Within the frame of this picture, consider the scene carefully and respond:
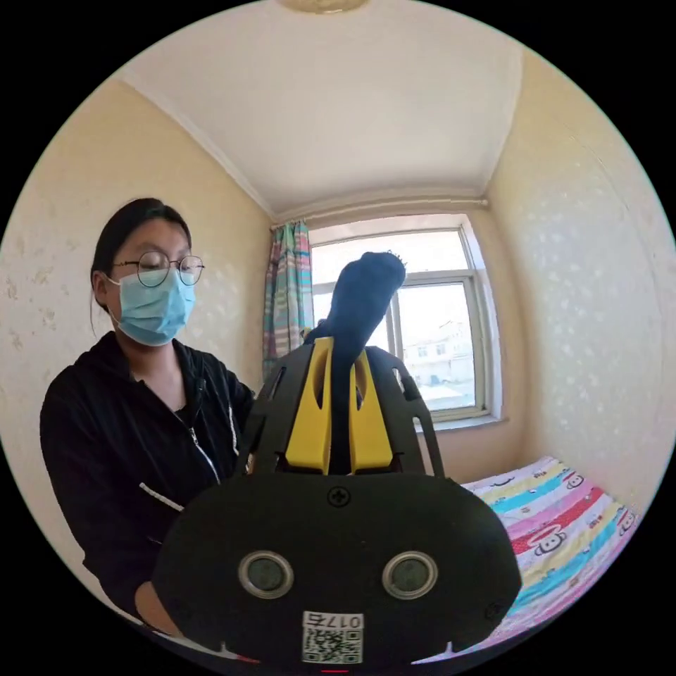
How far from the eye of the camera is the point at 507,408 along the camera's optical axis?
1.14 m

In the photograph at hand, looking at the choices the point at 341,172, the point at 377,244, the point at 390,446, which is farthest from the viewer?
the point at 377,244

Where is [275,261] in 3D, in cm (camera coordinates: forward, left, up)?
(152.6, 52.8, 69.6)

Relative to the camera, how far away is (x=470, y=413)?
1333mm

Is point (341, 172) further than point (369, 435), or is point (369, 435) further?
point (341, 172)

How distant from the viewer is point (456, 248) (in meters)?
1.51

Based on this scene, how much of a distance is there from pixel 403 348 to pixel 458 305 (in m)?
0.62

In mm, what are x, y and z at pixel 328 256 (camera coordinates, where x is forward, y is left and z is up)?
(1764, 94, 833)

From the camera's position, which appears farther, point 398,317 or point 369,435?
point 398,317

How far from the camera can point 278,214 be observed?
1.56 meters

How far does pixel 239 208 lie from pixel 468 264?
1.97 metres

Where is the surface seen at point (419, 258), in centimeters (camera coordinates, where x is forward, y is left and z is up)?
(158.2, -72.6, 76.6)

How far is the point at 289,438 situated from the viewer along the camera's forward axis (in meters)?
0.07

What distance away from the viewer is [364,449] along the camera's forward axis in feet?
0.21

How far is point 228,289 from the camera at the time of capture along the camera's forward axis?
1.15 m

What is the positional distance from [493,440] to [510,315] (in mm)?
993

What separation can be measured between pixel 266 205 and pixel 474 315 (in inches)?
80.73

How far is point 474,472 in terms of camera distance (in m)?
1.16

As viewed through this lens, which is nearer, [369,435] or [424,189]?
[369,435]

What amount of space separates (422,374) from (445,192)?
5.335 feet

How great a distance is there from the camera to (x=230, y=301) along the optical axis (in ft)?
3.85

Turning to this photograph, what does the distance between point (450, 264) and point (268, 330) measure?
1665mm

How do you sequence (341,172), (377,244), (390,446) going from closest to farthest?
(390,446), (341,172), (377,244)
